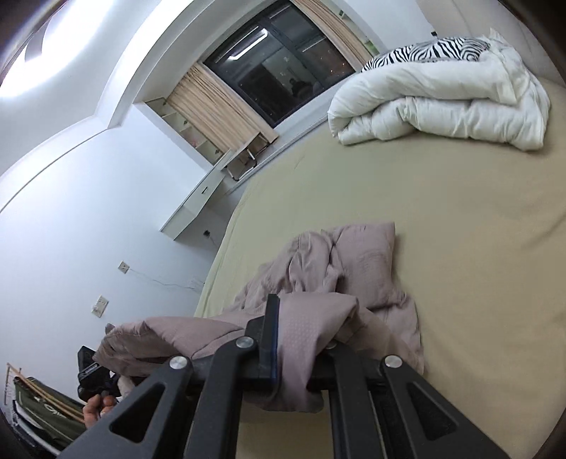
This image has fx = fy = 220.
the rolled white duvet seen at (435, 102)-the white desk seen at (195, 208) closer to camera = The rolled white duvet.
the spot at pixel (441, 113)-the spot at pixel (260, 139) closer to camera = The spot at pixel (441, 113).
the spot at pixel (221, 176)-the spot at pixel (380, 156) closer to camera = The spot at pixel (380, 156).
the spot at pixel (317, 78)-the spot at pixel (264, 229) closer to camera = The spot at pixel (264, 229).
